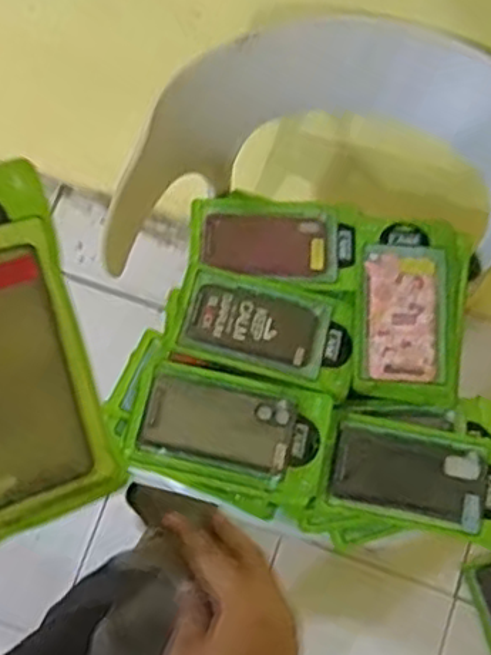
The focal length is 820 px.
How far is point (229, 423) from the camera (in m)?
0.882
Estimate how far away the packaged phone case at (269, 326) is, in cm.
93.0
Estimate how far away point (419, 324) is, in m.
0.931
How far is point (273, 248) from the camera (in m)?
0.964
